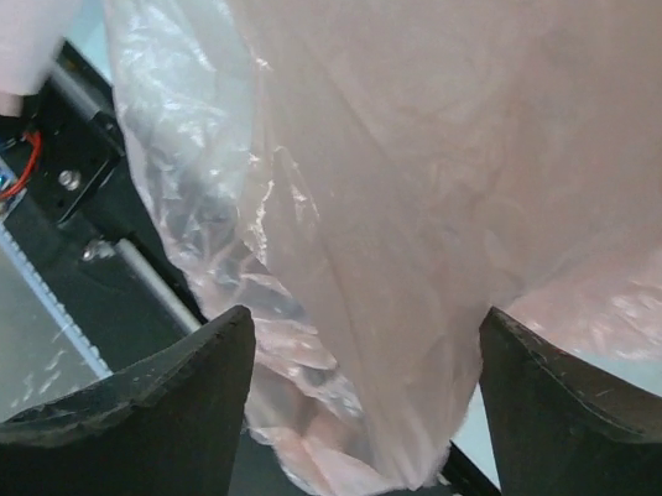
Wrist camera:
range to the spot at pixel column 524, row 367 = 102 millimeters
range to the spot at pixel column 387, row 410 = 151 millimeters
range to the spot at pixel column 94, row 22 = 412 millimeters
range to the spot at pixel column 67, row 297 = 389 millimeters
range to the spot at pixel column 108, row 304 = 375 millimeters
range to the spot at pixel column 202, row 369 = 104 millimeters
